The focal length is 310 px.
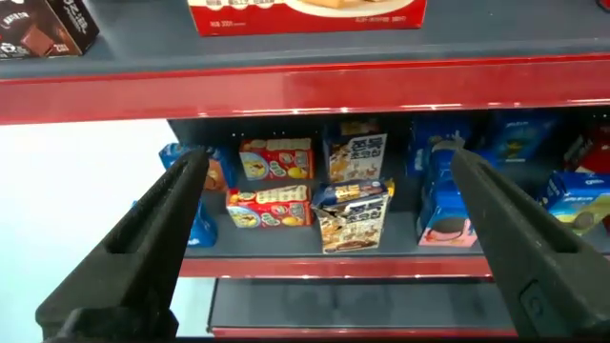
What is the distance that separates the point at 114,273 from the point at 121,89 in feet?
0.833

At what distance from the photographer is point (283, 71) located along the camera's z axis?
0.872 ft

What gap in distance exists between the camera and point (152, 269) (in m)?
0.081

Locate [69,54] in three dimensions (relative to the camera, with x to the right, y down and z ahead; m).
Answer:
(-0.216, -0.111, 0.280)

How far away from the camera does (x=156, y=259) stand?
0.084 m

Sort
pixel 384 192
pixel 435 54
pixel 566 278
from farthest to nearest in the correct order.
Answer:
1. pixel 384 192
2. pixel 435 54
3. pixel 566 278

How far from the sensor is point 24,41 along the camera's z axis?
271mm

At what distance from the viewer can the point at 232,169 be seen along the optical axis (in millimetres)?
717

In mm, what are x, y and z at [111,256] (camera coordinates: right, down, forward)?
(-49, 20, 78)

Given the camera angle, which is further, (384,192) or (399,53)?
(384,192)

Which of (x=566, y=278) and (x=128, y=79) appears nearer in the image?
(x=566, y=278)

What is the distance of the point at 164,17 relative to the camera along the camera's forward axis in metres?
0.321

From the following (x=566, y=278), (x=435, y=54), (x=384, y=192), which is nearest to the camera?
(x=566, y=278)

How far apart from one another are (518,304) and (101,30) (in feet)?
1.296

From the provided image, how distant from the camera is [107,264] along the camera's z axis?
76 millimetres

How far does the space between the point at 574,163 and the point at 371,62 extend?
612mm

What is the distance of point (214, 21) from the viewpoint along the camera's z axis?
0.283 meters

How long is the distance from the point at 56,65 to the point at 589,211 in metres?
0.788

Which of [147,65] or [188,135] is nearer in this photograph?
[147,65]

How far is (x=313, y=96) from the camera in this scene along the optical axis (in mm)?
277

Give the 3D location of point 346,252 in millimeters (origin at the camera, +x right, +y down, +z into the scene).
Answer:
(85, 158, 642)

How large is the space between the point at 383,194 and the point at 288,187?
0.231m

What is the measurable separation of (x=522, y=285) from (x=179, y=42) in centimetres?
31.4
